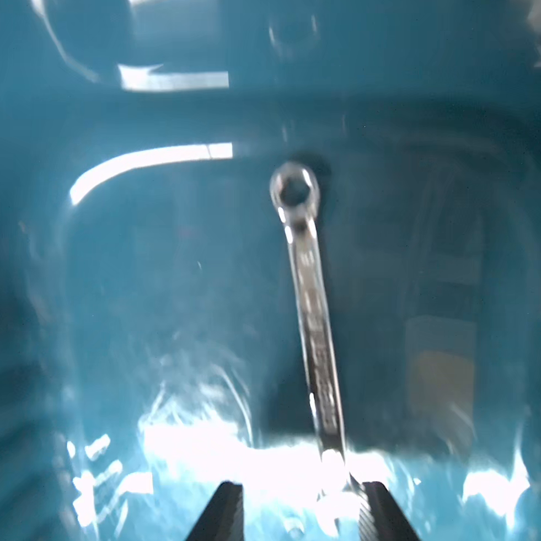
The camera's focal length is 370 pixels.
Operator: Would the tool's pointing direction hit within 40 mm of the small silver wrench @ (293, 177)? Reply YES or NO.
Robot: NO.
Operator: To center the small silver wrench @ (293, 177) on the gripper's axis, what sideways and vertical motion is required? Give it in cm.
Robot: 0.1 cm left, 7.0 cm up.
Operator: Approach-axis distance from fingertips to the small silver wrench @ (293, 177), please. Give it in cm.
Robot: Approximately 3.0 cm.
